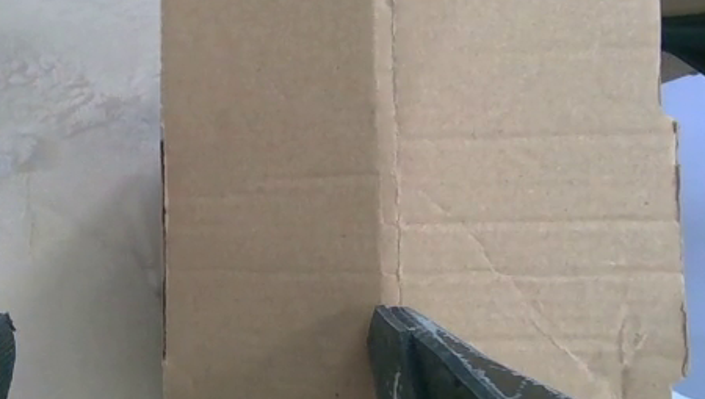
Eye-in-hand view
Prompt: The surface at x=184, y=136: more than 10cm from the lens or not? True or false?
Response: True

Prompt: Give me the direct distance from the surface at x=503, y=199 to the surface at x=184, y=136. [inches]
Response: It's about 3.2in.

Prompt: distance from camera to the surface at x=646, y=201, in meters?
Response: Approximately 0.174m.

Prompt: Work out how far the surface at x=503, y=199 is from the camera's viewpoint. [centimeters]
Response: About 17.2cm from the camera.

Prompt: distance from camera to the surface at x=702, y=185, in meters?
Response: About 0.751m.

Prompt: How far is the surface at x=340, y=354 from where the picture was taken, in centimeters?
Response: Approximately 16.5cm.

